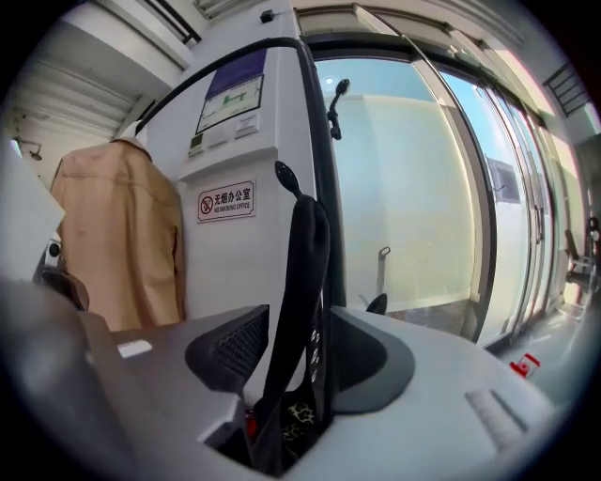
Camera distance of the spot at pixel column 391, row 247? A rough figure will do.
Around 638 mm.

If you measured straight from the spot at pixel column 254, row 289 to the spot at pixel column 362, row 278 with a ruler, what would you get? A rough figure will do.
Around 523 mm.

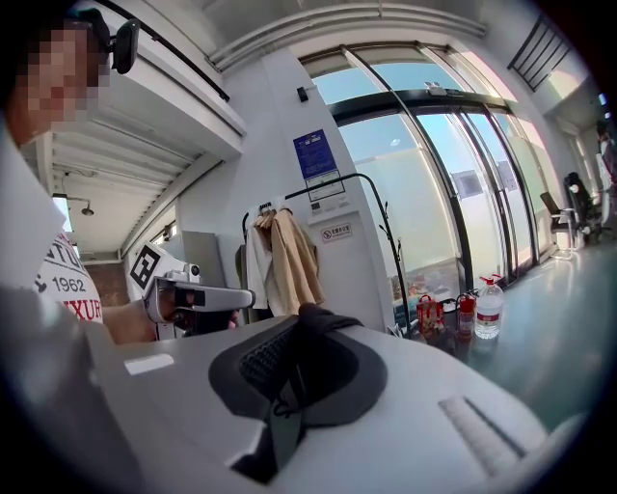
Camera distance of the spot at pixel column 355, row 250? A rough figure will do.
Around 1170 mm.

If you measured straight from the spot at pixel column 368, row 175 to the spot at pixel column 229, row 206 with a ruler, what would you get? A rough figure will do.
Around 1576 mm.

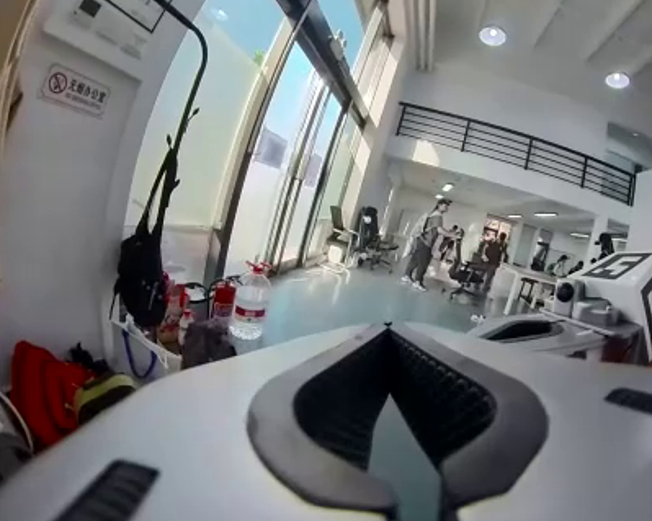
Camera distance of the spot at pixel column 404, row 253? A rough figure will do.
Around 5240 mm.

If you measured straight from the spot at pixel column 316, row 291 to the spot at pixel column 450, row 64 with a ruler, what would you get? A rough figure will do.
Around 5642 mm.

